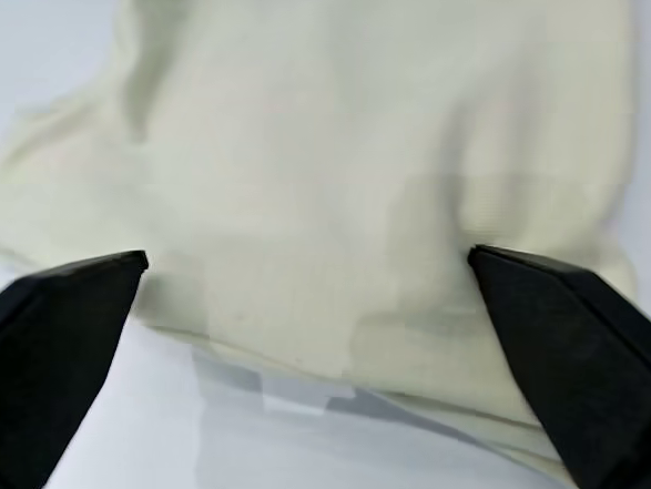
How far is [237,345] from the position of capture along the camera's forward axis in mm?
96

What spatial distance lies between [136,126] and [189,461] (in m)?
0.131

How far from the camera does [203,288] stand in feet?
0.341

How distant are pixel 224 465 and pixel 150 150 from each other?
12.1cm

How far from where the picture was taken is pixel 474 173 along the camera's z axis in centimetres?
9.7

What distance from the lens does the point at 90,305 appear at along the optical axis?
0.079m

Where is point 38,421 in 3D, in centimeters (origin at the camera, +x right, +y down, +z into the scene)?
(-5.3, 3.3, 6.2)

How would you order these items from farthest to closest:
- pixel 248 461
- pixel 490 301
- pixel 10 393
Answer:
pixel 248 461 > pixel 490 301 > pixel 10 393

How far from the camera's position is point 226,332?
9.7 cm

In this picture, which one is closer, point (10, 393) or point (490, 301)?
point (10, 393)

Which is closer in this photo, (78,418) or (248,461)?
(78,418)

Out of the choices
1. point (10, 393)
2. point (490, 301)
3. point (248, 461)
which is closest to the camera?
point (10, 393)

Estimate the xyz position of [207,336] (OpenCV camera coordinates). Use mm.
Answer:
(-34, 27, 98)

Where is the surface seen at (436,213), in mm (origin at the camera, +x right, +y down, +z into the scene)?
(31, -9, 92)

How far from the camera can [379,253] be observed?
0.092 metres

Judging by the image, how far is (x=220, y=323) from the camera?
99 mm

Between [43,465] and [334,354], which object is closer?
[43,465]

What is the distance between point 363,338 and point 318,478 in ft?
0.195

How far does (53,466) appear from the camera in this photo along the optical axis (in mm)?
66

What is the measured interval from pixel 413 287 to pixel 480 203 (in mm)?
31

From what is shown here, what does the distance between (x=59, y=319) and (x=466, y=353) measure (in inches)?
3.58

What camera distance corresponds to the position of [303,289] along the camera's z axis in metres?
0.096

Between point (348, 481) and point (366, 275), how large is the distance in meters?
0.073
